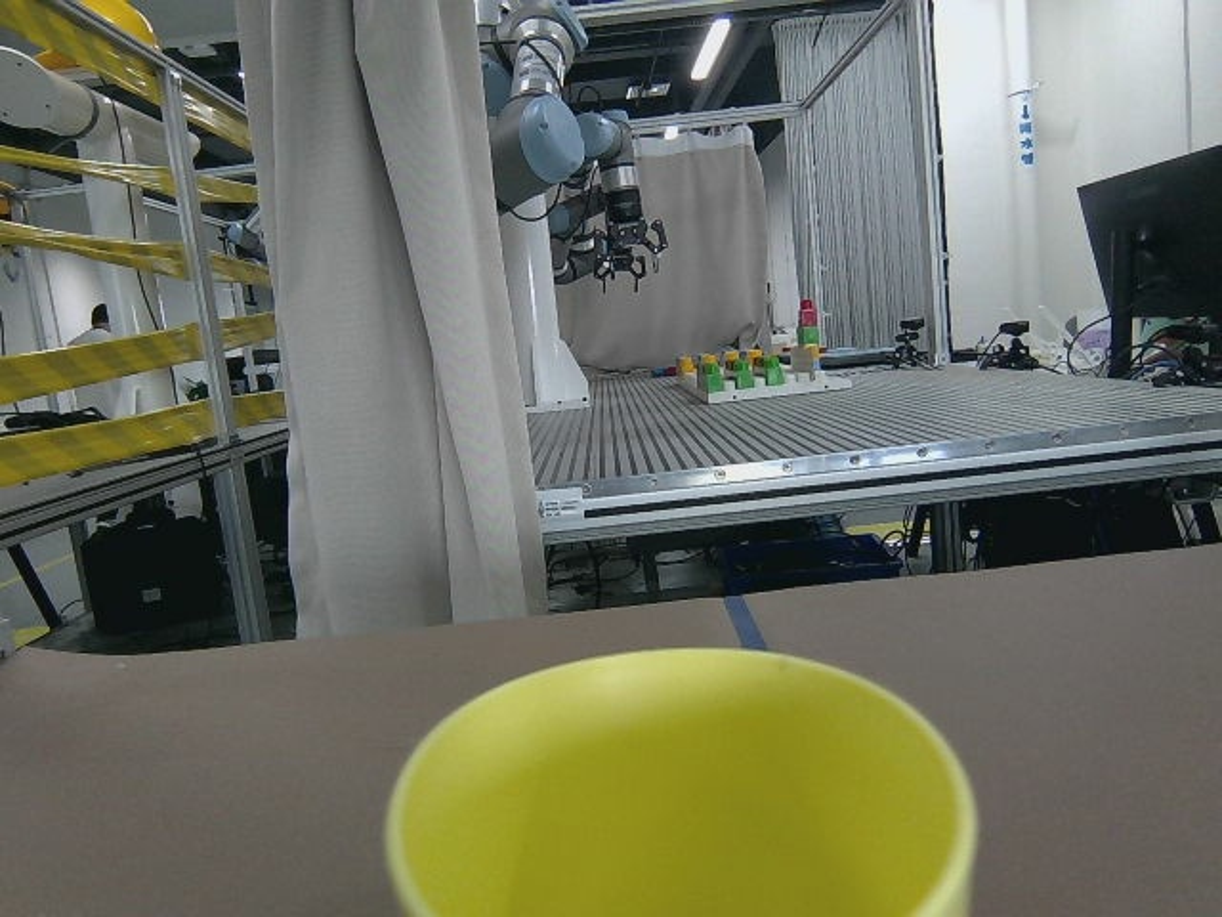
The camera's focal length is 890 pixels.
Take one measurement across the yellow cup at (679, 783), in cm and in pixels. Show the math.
Physical size ≈ 7.3 cm
Opposite edges: (398, 783), (967, 783)
Apparent size = 967 - 398 = 569 px
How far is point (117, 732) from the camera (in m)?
0.369
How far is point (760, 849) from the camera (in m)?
0.148
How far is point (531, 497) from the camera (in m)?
1.015
